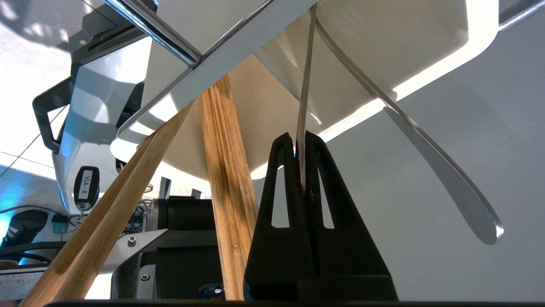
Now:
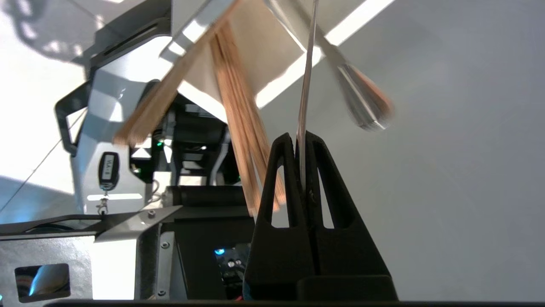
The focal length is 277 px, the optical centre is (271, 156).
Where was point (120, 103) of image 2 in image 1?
[106, 104]
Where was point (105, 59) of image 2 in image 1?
[89, 55]
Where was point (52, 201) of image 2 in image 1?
[39, 187]
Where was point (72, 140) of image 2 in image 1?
[54, 137]
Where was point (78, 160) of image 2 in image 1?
[60, 158]
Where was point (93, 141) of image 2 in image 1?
[76, 141]
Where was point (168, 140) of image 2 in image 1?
hidden
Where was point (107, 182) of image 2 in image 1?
[83, 202]
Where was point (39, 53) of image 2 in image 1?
[19, 36]
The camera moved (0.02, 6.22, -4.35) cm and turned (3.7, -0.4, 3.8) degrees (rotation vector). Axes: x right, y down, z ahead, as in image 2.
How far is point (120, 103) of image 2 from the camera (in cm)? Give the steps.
In image 1: (106, 104)
Lens distortion: small
With the camera's turn undone = (106, 104) rotated by (-3.7, 0.4, -3.8) degrees = (108, 133)
Disparity in y = 133 - 103 = 30 px
Pixels from centre = 133 - 156 = -23 px
Depth = (focal length * move down - pixels from centre * move ahead) / disparity = (277 * 6.22 - (-23) * (-4.35)) / 30 = (1722.94 - 100.05) / 30 = 1622.89 / 30 = 54.1 cm
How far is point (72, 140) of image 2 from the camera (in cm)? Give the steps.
In image 1: (54, 137)
Lens distortion: small
With the camera's turn undone = (54, 137) rotated by (-3.7, 0.4, -3.8) degrees = (57, 169)
Disparity in y = 169 - 140 = 29 px
Pixels from centre = 169 - 156 = 13 px
Depth = (focal length * move down - pixels from centre * move ahead) / disparity = (277 * 6.22 - 13 * (-4.35)) / 29 = (1722.94 - (-56.55)) / 29 = 1779.49 / 29 = 61.4 cm
